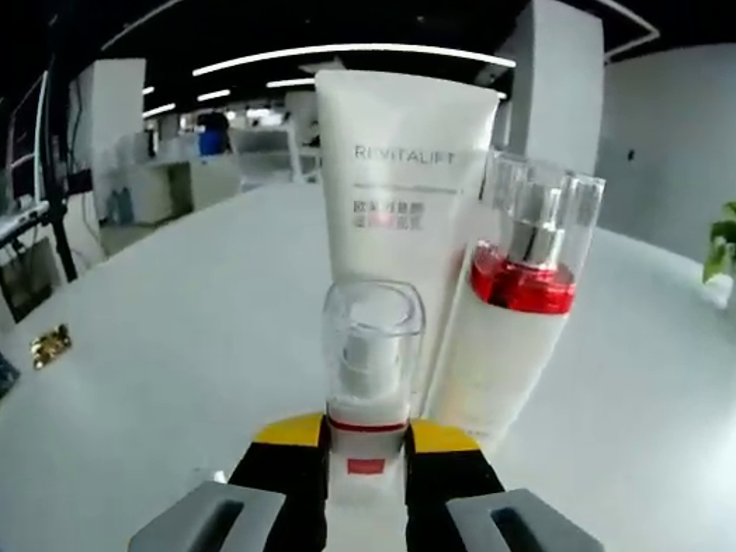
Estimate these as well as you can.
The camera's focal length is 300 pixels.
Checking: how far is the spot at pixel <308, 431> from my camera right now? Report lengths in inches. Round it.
The depth is 3in.
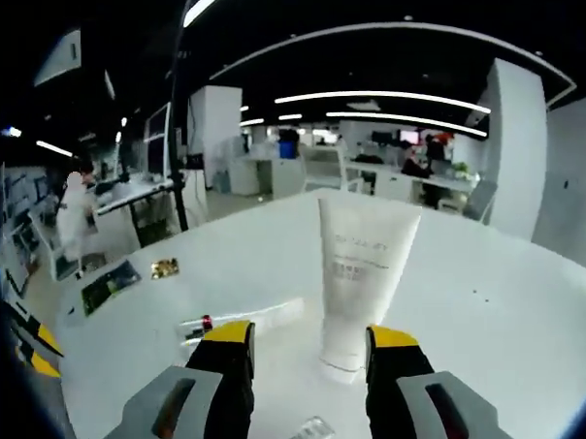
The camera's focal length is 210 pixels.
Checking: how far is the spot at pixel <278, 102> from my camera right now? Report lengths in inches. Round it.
The depth is 175in.
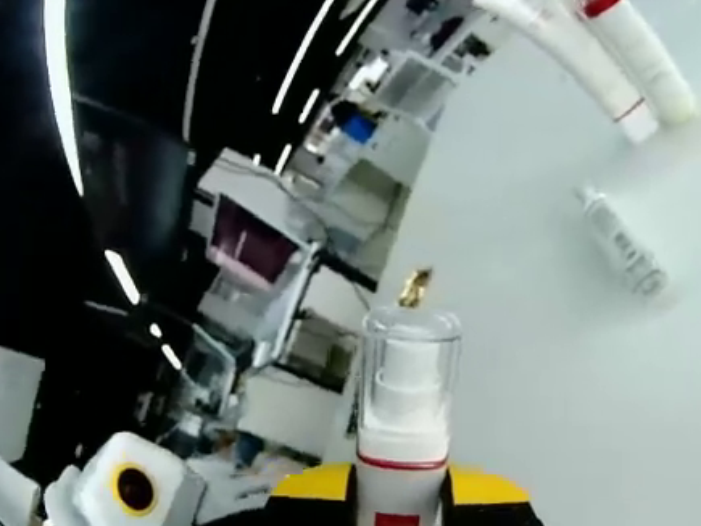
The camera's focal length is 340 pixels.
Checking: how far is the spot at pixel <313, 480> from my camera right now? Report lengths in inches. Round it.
The depth is 3in.
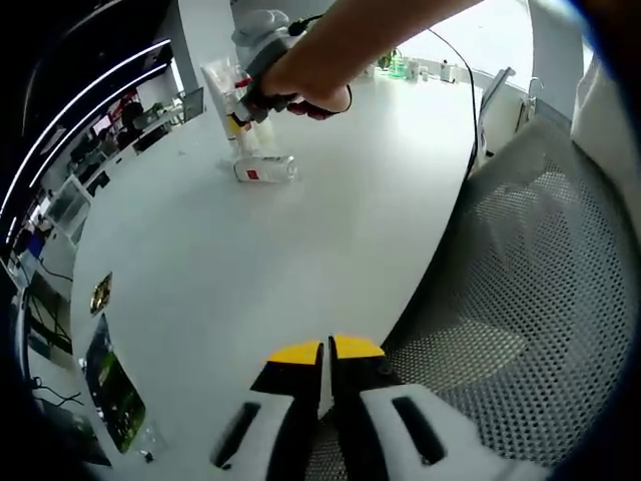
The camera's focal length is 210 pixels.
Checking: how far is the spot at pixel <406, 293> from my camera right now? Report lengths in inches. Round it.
The depth is 6in.
